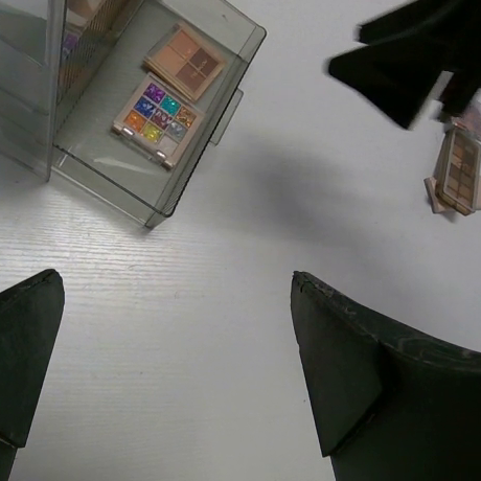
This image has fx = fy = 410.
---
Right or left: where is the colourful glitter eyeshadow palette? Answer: Left.
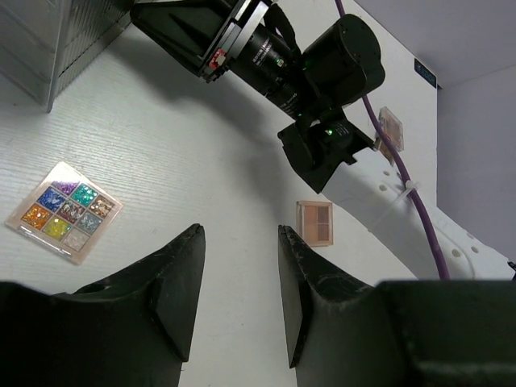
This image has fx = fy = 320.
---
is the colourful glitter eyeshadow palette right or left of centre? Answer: Left.
